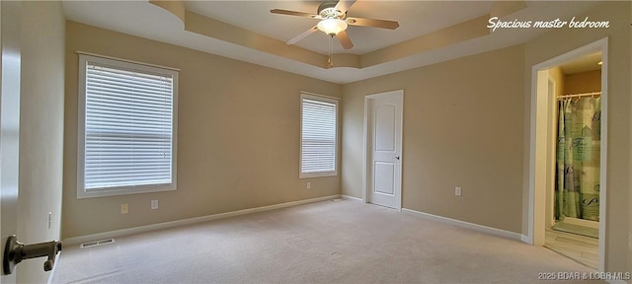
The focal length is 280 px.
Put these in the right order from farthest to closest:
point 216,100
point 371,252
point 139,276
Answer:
point 216,100 → point 371,252 → point 139,276

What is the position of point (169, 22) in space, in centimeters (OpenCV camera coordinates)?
(-157, -129, 305)

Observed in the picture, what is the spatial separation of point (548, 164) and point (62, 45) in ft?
20.3

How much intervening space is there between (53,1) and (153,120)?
5.21 feet

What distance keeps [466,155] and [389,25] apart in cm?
233

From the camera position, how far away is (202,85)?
400 centimetres

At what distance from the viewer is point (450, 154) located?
4.23m

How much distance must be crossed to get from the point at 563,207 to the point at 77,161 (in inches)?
259

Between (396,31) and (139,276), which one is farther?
(396,31)

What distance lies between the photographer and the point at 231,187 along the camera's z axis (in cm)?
434

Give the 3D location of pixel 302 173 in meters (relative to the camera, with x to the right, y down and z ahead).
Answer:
(-0.25, 0.58, 5.29)

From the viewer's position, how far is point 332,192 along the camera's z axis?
5848 mm

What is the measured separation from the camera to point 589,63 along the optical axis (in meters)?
4.34

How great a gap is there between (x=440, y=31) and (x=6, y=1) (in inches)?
156

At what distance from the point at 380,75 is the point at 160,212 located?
4098 mm

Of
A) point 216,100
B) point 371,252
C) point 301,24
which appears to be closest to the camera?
point 371,252

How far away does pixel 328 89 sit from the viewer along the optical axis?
5.70 metres

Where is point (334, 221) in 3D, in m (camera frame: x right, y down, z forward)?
(0.27, 1.16, 4.16)

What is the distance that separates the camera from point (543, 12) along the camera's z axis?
8.98 ft

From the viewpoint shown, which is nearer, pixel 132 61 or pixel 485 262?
pixel 485 262

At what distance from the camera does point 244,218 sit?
13.9 ft

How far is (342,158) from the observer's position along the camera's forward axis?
598 cm

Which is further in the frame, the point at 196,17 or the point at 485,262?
the point at 196,17
